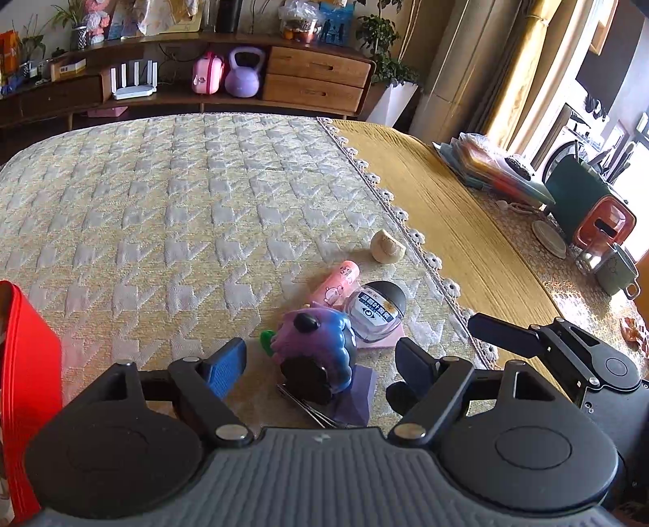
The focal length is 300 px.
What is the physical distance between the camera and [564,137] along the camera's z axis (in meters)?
1.274

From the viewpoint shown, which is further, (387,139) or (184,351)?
(387,139)

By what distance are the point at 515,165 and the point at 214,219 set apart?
1.626ft

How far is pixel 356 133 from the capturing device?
1.504 feet

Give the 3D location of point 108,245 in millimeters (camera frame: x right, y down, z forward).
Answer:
(-180, -21, 210)

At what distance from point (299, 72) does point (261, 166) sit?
4.010 feet

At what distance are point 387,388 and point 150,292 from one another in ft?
0.586

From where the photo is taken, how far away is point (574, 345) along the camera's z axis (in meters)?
0.137

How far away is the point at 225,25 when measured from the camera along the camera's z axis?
112.9cm

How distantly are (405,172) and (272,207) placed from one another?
0.221 m

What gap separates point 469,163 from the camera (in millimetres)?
444

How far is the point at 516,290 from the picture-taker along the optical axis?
299 mm

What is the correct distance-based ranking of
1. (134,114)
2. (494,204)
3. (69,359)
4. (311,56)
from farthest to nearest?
(134,114) > (311,56) > (494,204) > (69,359)

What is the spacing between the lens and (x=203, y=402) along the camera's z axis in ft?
0.230

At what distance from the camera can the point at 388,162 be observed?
41.5 centimetres

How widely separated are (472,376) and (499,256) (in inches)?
12.25

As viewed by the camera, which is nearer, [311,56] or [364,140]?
[364,140]

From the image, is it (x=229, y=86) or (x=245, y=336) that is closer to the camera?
(x=245, y=336)

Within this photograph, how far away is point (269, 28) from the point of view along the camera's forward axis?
1.256 m

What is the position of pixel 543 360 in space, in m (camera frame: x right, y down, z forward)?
(0.137, 0.056, 0.144)

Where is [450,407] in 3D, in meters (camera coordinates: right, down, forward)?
(0.033, 0.035, 0.066)

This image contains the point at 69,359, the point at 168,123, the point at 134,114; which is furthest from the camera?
the point at 134,114

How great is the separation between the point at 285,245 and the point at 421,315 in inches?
5.08
